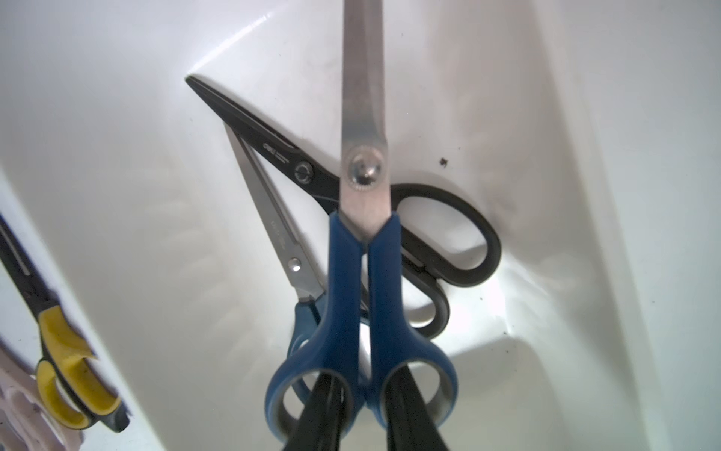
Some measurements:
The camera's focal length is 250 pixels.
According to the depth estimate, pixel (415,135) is 0.124 meters from the camera.
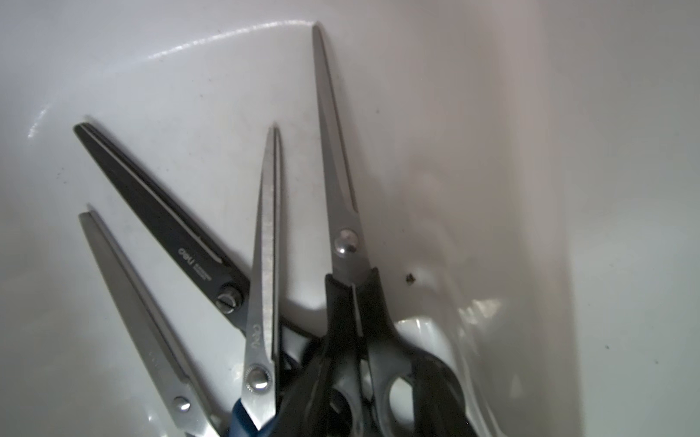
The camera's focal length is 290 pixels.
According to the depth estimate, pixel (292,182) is 0.104 meters from the camera.
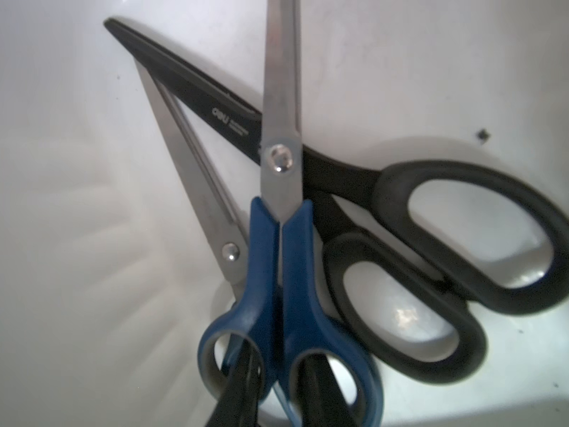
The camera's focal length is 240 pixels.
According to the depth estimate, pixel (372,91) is 0.080 meters from the camera.
